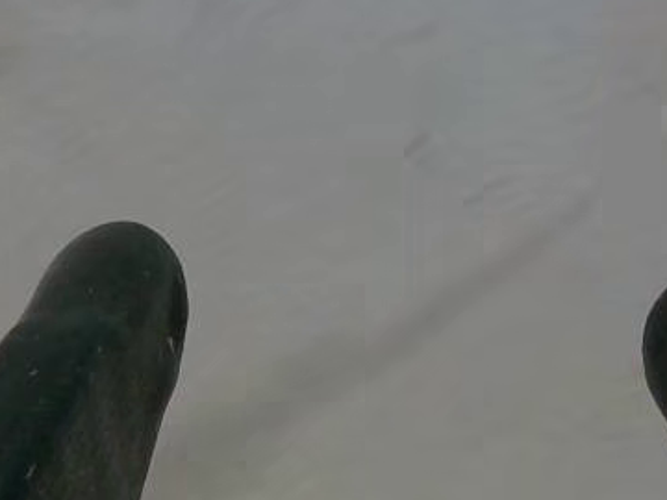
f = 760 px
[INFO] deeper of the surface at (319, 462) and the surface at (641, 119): surface at (319, 462)
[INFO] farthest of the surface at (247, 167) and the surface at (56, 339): surface at (247, 167)
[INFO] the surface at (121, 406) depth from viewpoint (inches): 3.1
